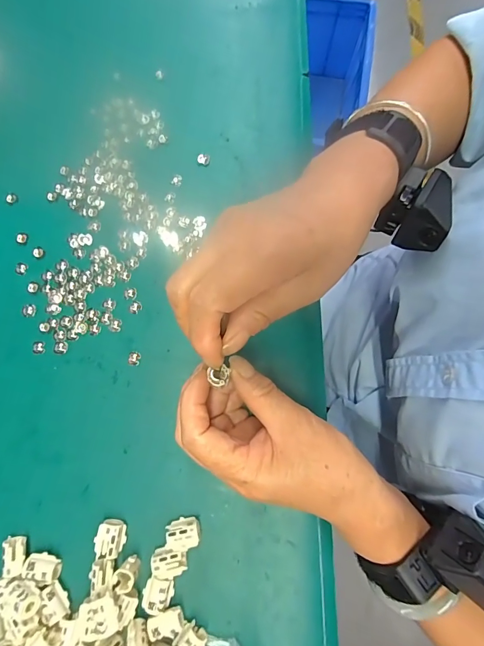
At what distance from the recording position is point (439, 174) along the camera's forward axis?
276 mm

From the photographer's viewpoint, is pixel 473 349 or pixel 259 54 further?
pixel 259 54

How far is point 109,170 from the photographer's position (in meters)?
0.318

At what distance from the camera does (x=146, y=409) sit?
28.9 cm

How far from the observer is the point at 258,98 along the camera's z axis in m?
0.323

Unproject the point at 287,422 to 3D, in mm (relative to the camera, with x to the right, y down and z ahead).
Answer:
(27, 58, 224)

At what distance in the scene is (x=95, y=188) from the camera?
31.6 cm

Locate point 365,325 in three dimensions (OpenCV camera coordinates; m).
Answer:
(0.135, 0.002, 0.422)

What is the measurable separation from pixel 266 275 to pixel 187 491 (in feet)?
0.594

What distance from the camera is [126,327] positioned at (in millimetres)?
299

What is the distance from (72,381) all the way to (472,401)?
27.1 cm

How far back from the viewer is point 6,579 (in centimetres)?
26.0

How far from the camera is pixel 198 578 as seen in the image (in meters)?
0.265

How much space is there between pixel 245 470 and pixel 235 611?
0.419 ft

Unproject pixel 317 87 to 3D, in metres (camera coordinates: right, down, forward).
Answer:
(0.226, -0.705, 1.155)

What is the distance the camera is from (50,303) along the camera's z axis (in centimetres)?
30.2

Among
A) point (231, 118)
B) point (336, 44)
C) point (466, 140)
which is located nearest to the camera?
point (466, 140)

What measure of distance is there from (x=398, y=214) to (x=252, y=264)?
0.448 feet

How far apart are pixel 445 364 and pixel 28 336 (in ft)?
0.987

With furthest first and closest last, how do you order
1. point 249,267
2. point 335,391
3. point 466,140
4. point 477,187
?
point 335,391 > point 466,140 > point 477,187 > point 249,267

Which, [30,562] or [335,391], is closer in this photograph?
[30,562]

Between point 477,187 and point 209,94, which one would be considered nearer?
point 477,187

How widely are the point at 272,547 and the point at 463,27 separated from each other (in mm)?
376
